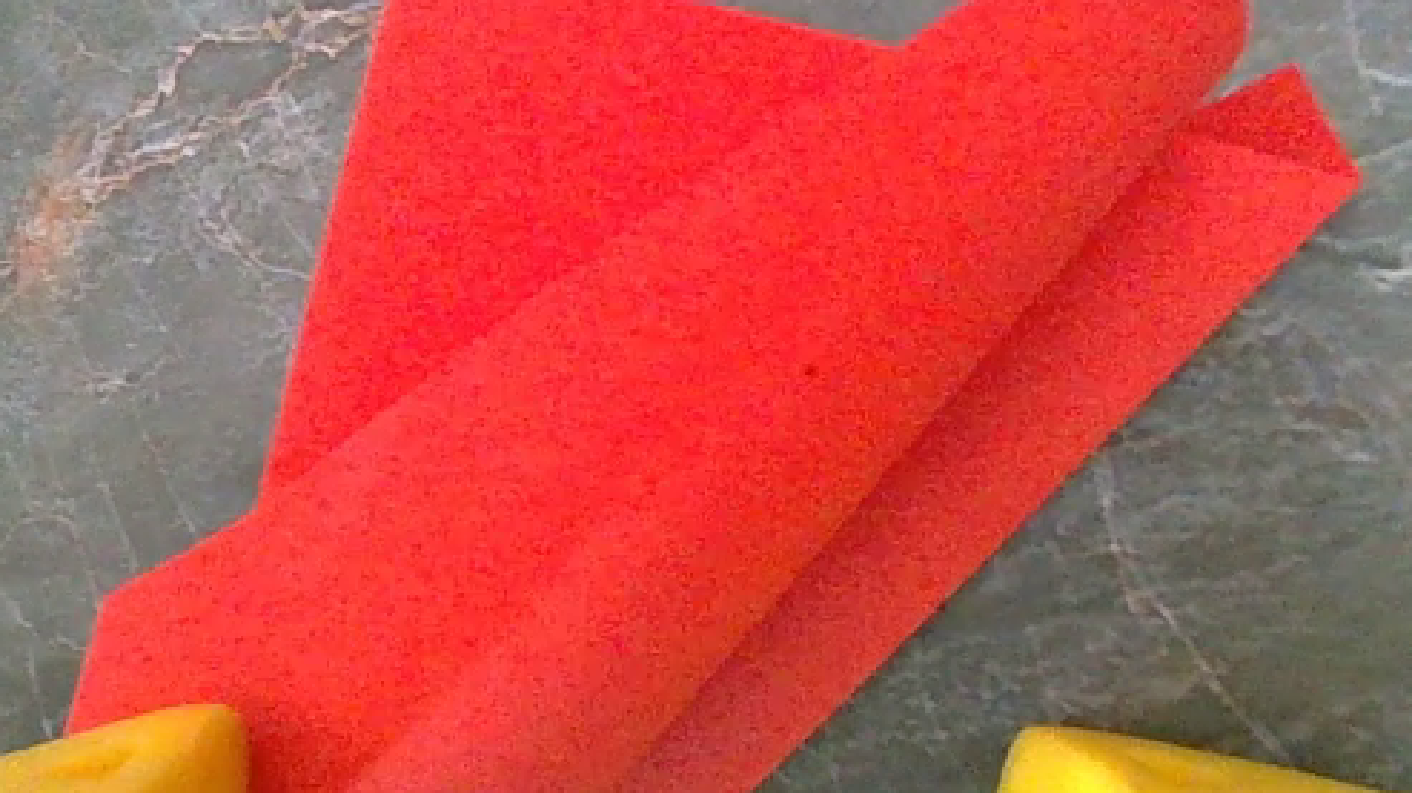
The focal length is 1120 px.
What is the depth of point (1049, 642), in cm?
9.0
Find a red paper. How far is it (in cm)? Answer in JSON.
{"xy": [665, 264], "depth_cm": 9.2}
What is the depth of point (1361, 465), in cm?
8.1
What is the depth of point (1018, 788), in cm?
9.2
